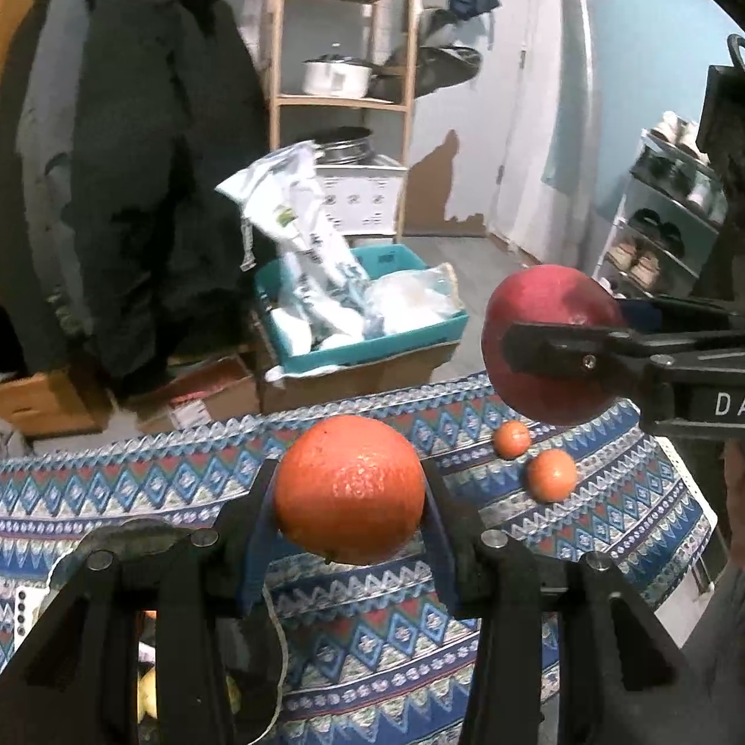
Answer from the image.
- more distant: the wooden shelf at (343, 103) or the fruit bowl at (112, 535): The wooden shelf.
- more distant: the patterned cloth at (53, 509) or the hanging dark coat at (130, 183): The hanging dark coat.
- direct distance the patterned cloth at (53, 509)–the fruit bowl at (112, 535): 11.1 centimeters.
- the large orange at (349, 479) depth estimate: 9.0 centimeters.
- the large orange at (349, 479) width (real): 4.2 centimeters.
